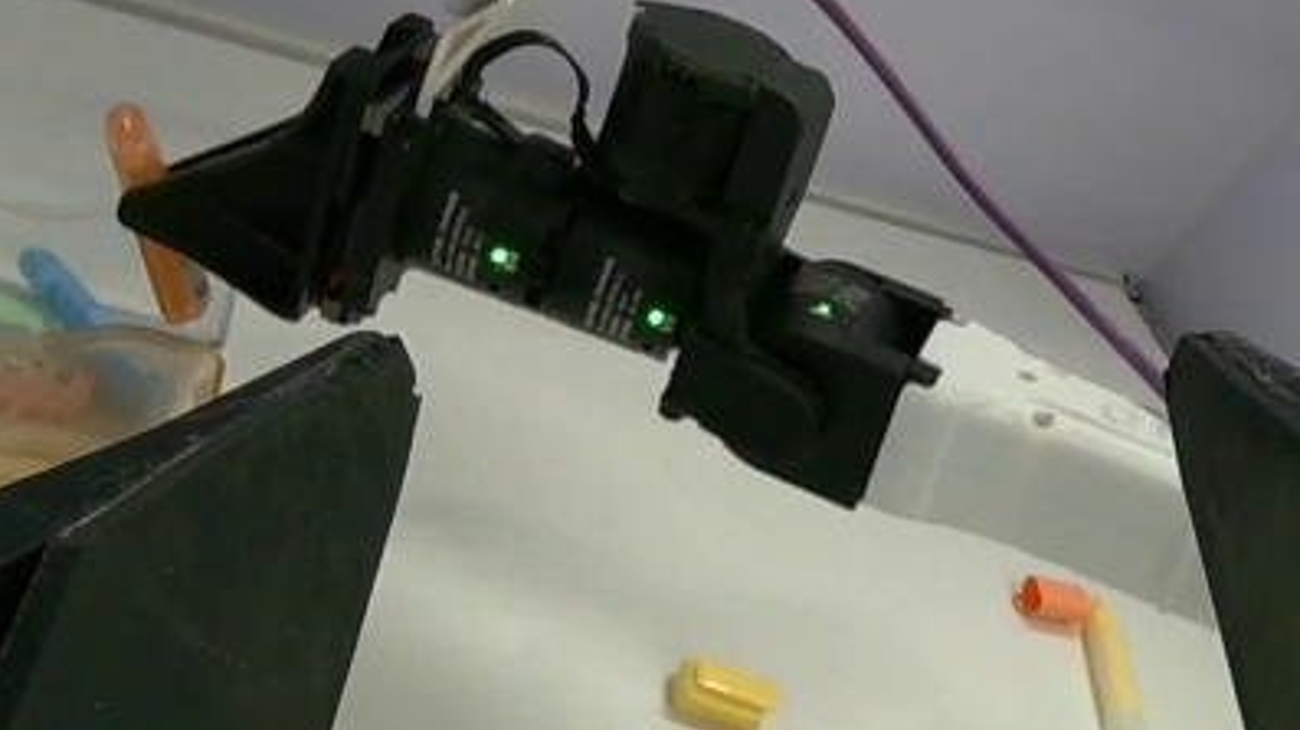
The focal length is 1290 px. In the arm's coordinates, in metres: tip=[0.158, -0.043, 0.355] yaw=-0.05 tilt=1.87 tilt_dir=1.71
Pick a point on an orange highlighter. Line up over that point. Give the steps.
Orange highlighter: pixel (132, 148)
Where the gripper would land: below the picture
Gap right in the picture ~ -0.147 m
Gap up in the picture ~ 0.277 m
Picture right, in the arm's axes = (cos(yaw), sin(yaw)) = (cos(-0.05), sin(-0.05)) = (0.999, -0.050)
Picture up, in the arm's axes = (-sin(yaw), cos(yaw)) = (0.050, 0.999)
Move = gap right * picture right + gap up * picture up = -0.147 * (0.999, -0.050) + 0.277 * (0.050, 0.999) = (-0.133, 0.284) m
Goal = tip + move = (0.158, -0.043) + (-0.133, 0.284) = (0.025, 0.241) m
Length of the move = sqrt((-0.133)**2 + 0.284**2) = 0.314 m
Lined up before the move (within 0.02 m)? 0.314 >= 0.02, so no
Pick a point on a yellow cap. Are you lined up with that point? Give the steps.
Yellow cap: pixel (715, 695)
Where the gripper would land: below the picture
Gap right in the picture ~ 0.146 m
Gap up in the picture ~ 0.243 m
Picture right, in the arm's axes = (cos(yaw), sin(yaw)) = (cos(-0.05), sin(-0.05)) = (0.999, -0.050)
Picture up, in the arm's axes = (-sin(yaw), cos(yaw)) = (0.050, 0.999)
Move = gap right * picture right + gap up * picture up = 0.146 * (0.999, -0.050) + 0.243 * (0.050, 0.999) = (0.158, 0.235) m
Goal = tip + move = (0.158, -0.043) + (0.158, 0.235) = (0.316, 0.192) m
Length of the move = sqrt(0.158**2 + 0.235**2) = 0.283 m
Lined up (within 0.02 m)? 0.283 >= 0.02, so no
